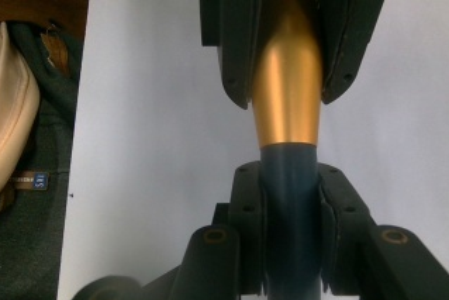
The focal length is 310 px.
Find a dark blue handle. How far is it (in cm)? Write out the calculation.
Pixel: (292, 233)
Edges: (260, 168), (316, 169)
Span in pixels = √((316 − 260)² + (169 − 168)²) = 56 px
Actual span ≈ 1.5 cm
Depth = focal length × actual span / span in pixels = 310 × 1.5 / 56 = 8.3 cm
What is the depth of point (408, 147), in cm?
15.0
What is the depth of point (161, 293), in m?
0.06
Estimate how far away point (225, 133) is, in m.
0.15
